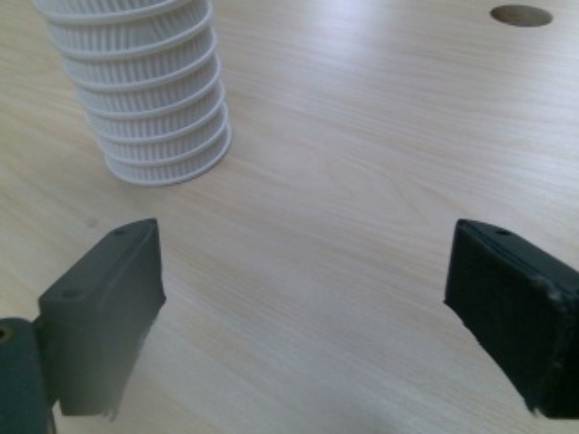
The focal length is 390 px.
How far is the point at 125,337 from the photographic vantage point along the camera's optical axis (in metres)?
0.075

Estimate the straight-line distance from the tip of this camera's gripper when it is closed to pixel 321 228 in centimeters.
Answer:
8.3

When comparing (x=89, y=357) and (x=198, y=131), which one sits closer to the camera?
(x=89, y=357)

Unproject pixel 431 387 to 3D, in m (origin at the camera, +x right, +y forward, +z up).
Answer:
(0.051, 0.143, -0.061)

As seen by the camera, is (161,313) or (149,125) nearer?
(161,313)

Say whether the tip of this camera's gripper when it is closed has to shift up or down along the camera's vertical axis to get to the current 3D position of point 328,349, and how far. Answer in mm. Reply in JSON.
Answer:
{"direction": "down", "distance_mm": 45}

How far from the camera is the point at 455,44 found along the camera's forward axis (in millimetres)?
326

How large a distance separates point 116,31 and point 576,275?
0.569 ft

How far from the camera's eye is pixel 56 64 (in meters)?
0.325

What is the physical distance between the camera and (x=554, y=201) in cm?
20.4

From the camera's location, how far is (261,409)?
0.139 m

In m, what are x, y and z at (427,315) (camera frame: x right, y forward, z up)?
(0.056, 0.163, -0.040)

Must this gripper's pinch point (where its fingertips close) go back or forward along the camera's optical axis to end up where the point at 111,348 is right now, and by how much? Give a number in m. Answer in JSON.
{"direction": "back", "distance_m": 0.043}

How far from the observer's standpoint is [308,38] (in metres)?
0.340

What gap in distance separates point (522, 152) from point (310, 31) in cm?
20.8

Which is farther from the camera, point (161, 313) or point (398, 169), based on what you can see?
point (398, 169)

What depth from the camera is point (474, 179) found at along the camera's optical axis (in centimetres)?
21.6

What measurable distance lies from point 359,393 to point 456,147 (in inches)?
6.24

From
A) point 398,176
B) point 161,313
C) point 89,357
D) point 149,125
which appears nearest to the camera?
point 89,357

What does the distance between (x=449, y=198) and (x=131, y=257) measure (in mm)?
174

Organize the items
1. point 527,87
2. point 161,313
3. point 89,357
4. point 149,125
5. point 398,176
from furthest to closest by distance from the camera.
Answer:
point 527,87, point 398,176, point 149,125, point 161,313, point 89,357

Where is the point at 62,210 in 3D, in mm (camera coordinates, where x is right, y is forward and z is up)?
(-124, 207, 3)

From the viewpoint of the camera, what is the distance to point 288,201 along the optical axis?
20.8 centimetres

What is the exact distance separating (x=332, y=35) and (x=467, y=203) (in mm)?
213

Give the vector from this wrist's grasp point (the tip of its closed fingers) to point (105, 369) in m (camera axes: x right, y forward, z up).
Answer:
(-0.035, -0.045, -0.021)

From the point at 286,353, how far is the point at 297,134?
5.59 inches

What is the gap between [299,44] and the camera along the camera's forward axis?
13.12 inches
